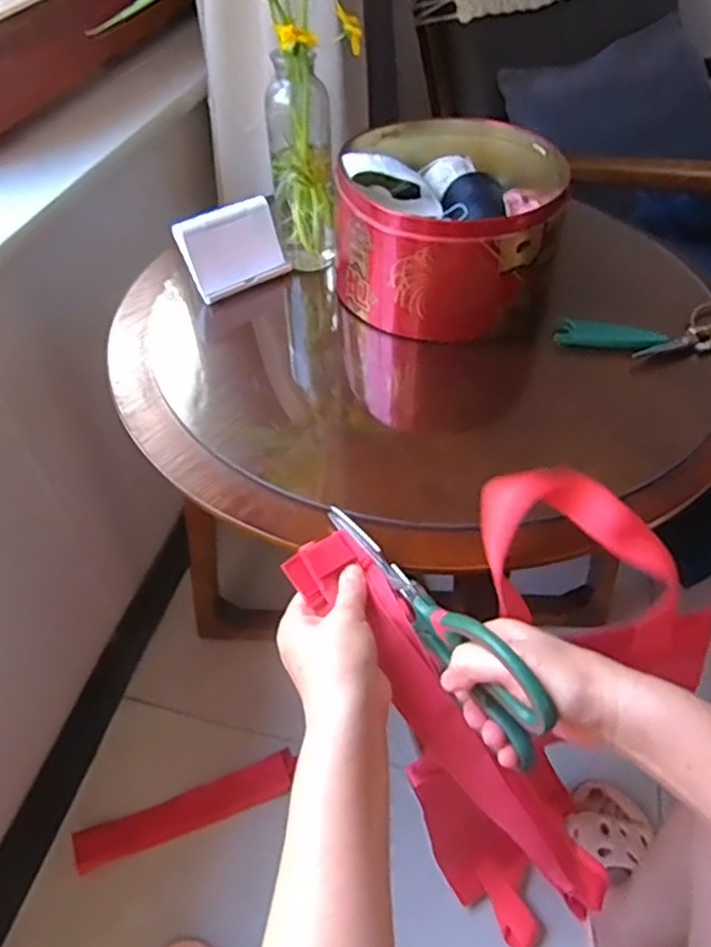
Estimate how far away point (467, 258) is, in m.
0.596
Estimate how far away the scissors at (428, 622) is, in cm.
41.5
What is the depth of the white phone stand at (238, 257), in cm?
66.2
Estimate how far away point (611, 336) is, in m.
0.597
